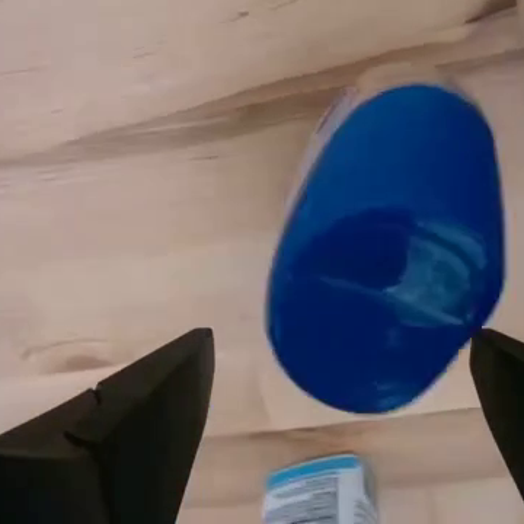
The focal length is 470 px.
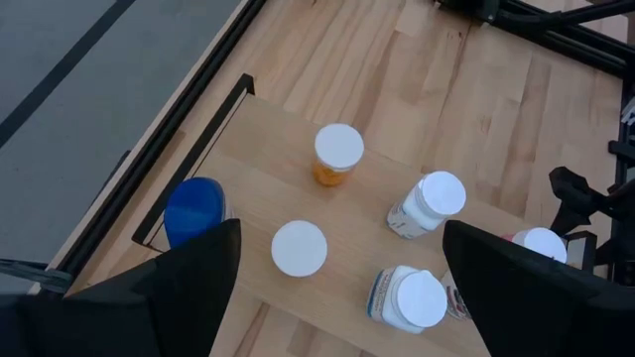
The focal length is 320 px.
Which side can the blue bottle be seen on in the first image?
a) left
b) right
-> b) right
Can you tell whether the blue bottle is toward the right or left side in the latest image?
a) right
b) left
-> b) left
